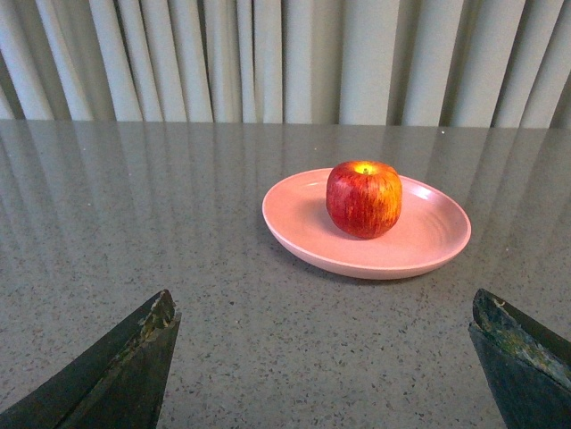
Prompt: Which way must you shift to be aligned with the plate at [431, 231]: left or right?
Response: Right

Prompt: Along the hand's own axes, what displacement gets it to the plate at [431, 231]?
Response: Right by 13.7 cm, then down by 11.7 cm, then forward by 22.2 cm

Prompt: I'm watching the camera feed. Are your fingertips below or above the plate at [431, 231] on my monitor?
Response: Below

